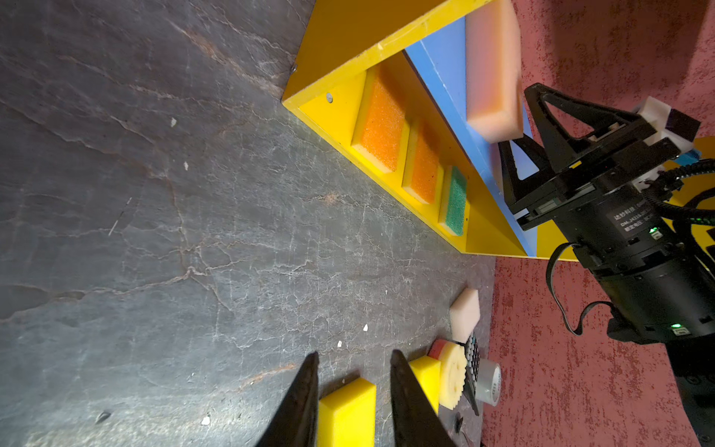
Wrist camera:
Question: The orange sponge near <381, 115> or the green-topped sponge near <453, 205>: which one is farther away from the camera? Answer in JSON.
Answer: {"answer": "green-topped sponge"}

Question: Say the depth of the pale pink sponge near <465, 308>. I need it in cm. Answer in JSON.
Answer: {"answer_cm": 54.6}

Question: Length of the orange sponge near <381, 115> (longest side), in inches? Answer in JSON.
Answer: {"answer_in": 4.3}

